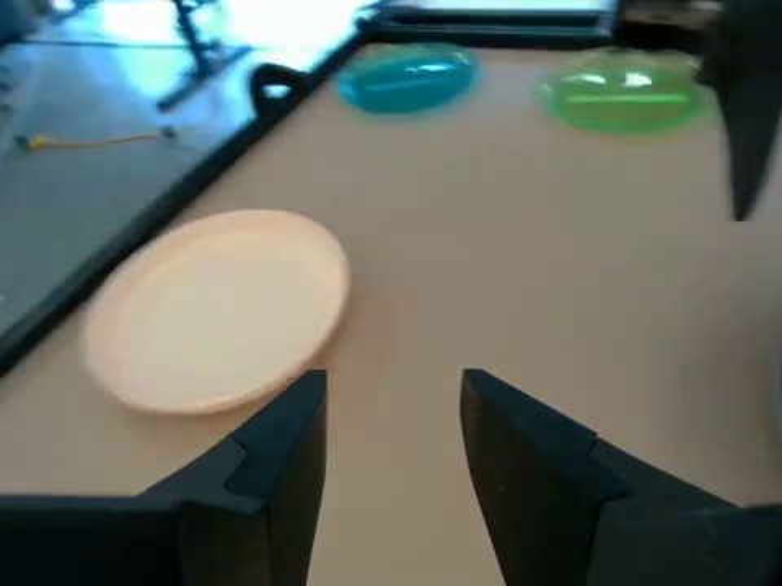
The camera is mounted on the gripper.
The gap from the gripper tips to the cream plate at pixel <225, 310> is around 285 millimetres.
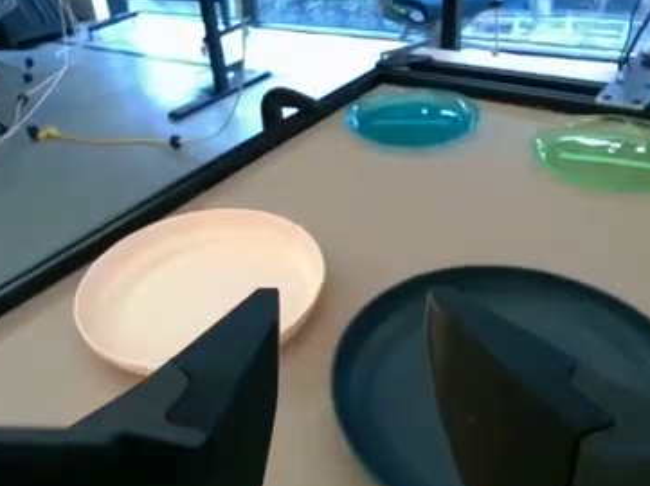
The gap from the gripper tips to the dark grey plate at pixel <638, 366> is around 291 millimetres.
